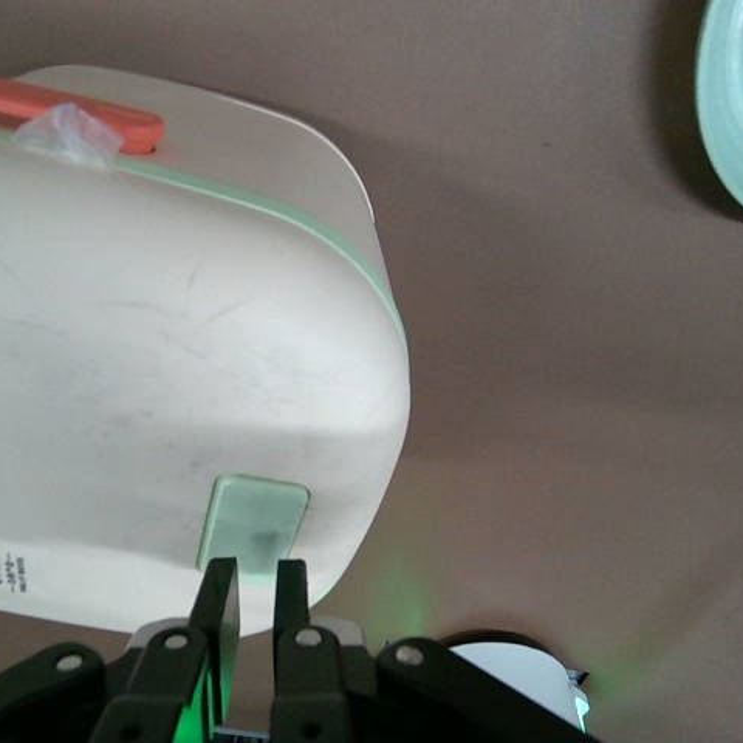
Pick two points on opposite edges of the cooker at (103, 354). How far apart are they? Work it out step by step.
Physical size: about 20.9 cm
Edge pixels: (103, 68), (103, 627)
Size in the image = 627 - 68 = 559 px
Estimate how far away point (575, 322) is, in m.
0.334
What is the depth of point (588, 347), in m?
0.343
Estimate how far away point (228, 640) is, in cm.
13.4
